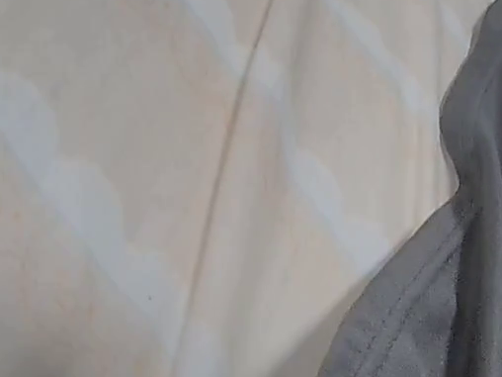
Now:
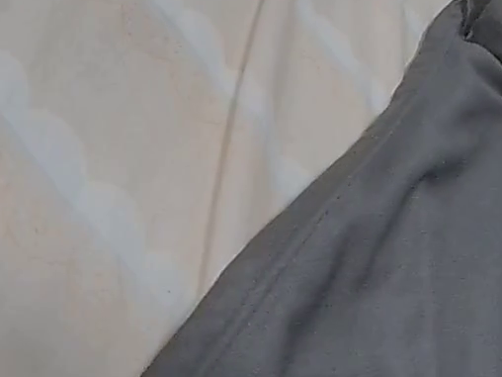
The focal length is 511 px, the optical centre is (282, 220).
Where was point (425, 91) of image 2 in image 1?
[465, 86]
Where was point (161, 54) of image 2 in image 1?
[160, 21]
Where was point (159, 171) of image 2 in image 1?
[148, 151]
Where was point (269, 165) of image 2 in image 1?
[284, 154]
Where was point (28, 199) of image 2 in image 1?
out of view
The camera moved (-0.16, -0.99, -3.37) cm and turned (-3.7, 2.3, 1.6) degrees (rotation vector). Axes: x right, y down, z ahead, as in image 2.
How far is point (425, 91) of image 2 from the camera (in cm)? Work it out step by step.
Match in image 1: (465, 86)
Lens distortion: too large to triangulate
Estimated depth ≈ 24.4 cm
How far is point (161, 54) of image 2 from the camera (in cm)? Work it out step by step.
Match in image 1: (160, 21)
Lens distortion: too large to triangulate
Estimated depth ≈ 17.8 cm
